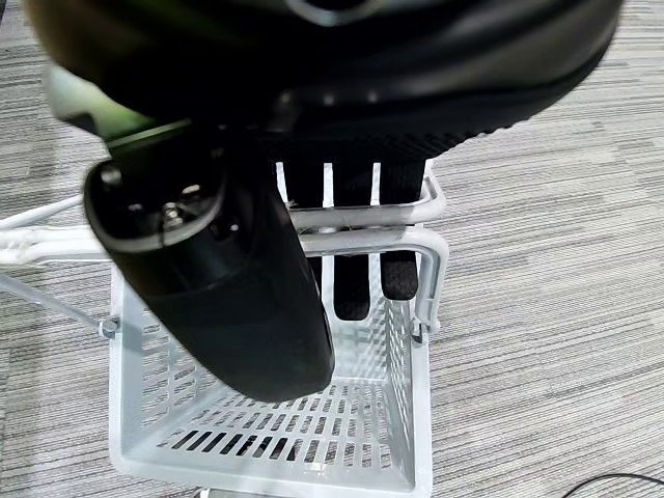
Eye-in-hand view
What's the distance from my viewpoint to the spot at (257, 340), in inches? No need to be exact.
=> The depth of the spot at (257, 340) is 3 inches.
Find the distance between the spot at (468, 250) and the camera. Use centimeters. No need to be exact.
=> The range from the camera to the spot at (468, 250) is 74 centimeters.
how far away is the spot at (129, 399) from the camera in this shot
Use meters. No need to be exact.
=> From the viewpoint of this photo, the spot at (129, 399) is 0.25 meters away.
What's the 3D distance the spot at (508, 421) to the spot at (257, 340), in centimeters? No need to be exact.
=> The Euclidean distance from the spot at (508, 421) to the spot at (257, 340) measures 70 centimeters.
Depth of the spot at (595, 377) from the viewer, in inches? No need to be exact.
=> Along the camera's viewing axis, the spot at (595, 377) is 25 inches out.
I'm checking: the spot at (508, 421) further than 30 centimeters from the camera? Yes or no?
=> yes
